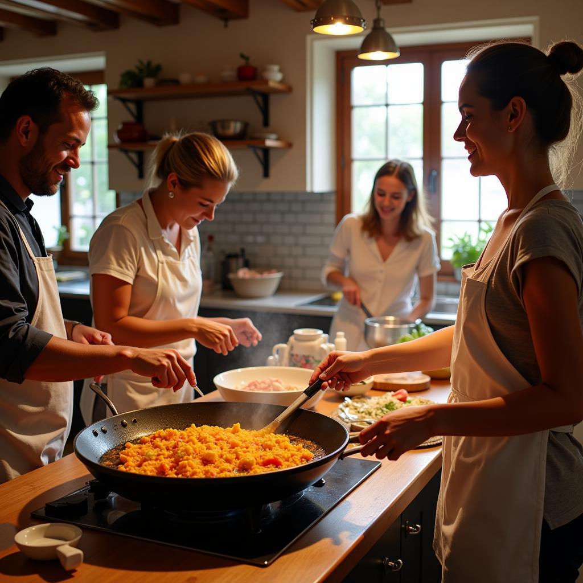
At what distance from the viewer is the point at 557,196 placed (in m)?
1.45

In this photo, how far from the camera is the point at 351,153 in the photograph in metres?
5.06

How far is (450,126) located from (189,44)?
6.35 feet

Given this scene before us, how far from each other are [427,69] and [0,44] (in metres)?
3.50

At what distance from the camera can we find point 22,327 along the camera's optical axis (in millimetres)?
1604

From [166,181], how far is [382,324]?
1175 mm

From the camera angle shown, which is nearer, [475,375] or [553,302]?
[553,302]

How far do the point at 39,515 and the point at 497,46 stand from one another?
1.39m

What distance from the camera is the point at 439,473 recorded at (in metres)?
2.29

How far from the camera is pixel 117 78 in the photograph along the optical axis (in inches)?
205

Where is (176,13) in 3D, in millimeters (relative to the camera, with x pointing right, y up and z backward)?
(-817, 1971, -4898)

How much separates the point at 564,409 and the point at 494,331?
0.76 ft

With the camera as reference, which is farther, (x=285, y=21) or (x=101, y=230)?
(x=285, y=21)

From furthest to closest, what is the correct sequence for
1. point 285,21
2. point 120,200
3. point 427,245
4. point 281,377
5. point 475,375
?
1. point 120,200
2. point 285,21
3. point 427,245
4. point 281,377
5. point 475,375

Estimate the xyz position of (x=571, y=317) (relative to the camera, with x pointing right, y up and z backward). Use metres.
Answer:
(0.52, -0.05, -1.28)

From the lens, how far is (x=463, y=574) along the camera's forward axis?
61.4 inches

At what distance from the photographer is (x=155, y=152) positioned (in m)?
2.76

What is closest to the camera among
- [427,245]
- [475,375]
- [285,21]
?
[475,375]

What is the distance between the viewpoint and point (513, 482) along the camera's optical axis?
1467mm

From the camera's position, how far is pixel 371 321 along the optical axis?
3312 mm

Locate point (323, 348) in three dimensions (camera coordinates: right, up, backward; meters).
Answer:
(0.12, -0.21, -2.58)

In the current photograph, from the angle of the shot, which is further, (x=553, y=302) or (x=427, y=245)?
(x=427, y=245)

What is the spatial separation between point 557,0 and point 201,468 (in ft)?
12.1
